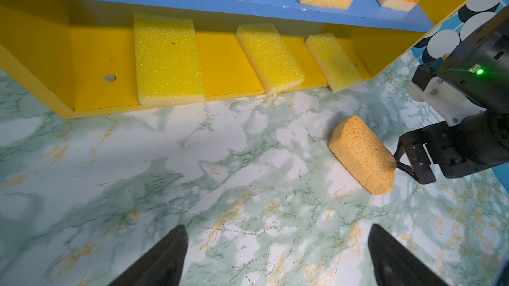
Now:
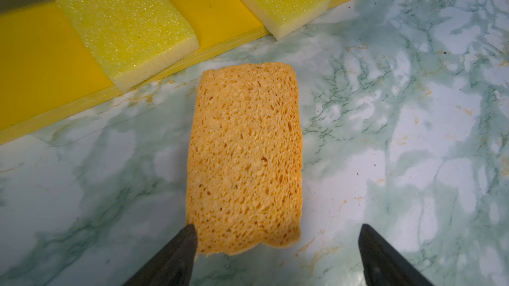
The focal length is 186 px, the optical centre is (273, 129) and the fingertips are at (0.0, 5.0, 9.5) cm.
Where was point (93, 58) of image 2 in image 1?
[253, 73]
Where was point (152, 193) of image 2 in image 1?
[276, 147]
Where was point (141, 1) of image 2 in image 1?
[284, 56]
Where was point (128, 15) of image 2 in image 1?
[279, 61]
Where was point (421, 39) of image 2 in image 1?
[394, 114]
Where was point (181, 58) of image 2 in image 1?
[292, 87]
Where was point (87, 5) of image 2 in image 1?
[262, 50]
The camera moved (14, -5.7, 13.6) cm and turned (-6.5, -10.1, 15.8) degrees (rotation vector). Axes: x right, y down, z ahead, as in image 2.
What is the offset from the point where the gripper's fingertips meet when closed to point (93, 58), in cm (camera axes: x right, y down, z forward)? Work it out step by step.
Same point in image 1: (253, 73)
Lens distortion: small
Corrected for the turn = (253, 73) rotated by (6.5, 10.1, -15.8) degrees = (267, 53)
Disparity in x = 267 - 93 = 174 px
Pixels from centre = 267 - 273 = -6 px
Depth = (focal length × move right - pixels from centre × move ahead) / disparity = (186 × 14 - (-6) × 13.6) / 174 = (2604 - (-81.6)) / 174 = 2685.6 / 174 = 15.4 cm
Right of the camera ≈ -15.1 cm
Down from the camera ≈ -5.5 cm
From the fingertips = (right, down, depth) - fingertips = (-15.1, -5.5, 15.4) - (0.0, 5.0, 9.5) = (-15.1, -10.5, 5.9) cm
Between the fingers? no
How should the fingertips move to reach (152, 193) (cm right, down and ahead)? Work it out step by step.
Same point in image 1: (276, 147)
Lens distortion: small
Corrected for the turn = (276, 147) rotated by (6.5, 10.1, -15.8) degrees = (311, 120)
Disparity in x = 311 - 152 = 159 px
Pixels from centre = 311 - 273 = 38 px
Depth = (focal length × move right - pixels from centre × move ahead) / disparity = (186 × 14 - 38 × 13.6) / 159 = (2604 - 516.8) / 159 = 2087.2 / 159 = 13.1 cm
Right of the camera ≈ -8.6 cm
Down from the camera ≈ 4.2 cm
From the fingertips = (right, down, depth) - fingertips = (-8.6, 4.2, 13.1) - (0.0, 5.0, 9.5) = (-8.6, -0.8, 3.6) cm
Between the fingers? no
